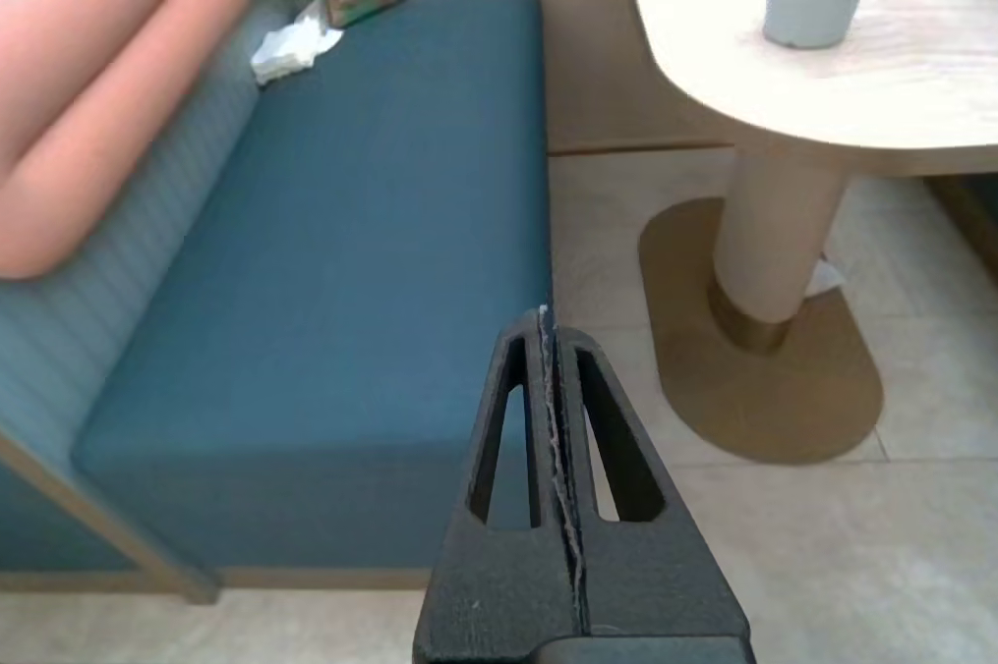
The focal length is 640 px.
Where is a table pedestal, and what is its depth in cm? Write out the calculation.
Location: (769, 374)
Edges: (735, 172), (784, 463)
Size in pixels = sqrt((784 - 735)**2 + (463 - 172)**2) = 295 px
True size ~ 47.6 cm
Distance = focal length * true size / size in pixels = 640 * 47.6 / 295 = 103.3 cm
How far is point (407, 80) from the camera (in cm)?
106.9
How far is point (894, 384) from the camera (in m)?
1.106
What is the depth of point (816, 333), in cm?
117.6
